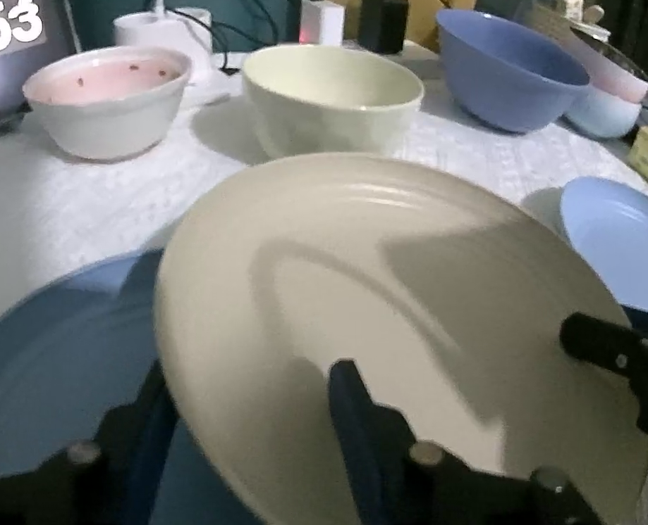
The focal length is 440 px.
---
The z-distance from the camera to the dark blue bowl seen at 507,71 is 0.305 m.
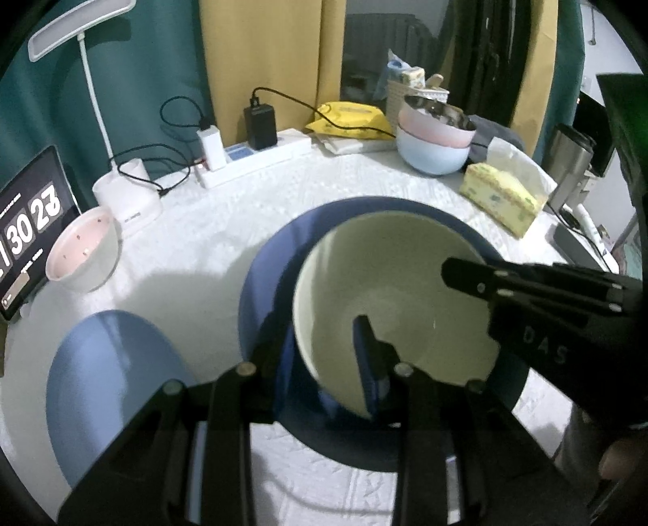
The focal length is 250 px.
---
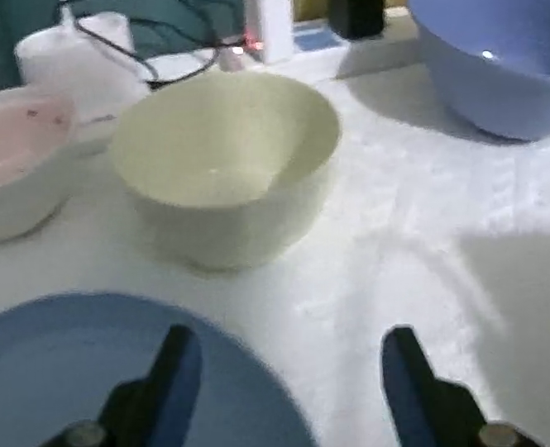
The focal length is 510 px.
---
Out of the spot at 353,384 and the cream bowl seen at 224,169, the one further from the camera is the cream bowl seen at 224,169.
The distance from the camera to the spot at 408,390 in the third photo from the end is 0.147 m.
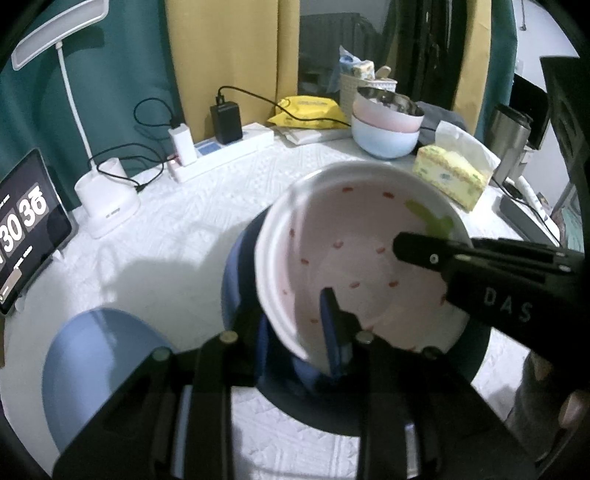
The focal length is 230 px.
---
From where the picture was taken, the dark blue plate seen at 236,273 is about 0.118 m away.
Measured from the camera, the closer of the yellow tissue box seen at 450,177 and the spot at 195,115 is the yellow tissue box seen at 450,177.
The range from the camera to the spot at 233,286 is 0.113 m.
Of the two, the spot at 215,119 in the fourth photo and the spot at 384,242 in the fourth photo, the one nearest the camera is the spot at 384,242 in the fourth photo.
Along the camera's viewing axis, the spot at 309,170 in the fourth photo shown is 0.326 m out.
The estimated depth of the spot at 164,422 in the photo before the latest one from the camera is 0.087 m.
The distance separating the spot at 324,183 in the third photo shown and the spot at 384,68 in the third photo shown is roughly 0.224 m.
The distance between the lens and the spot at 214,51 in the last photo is 0.250 m.
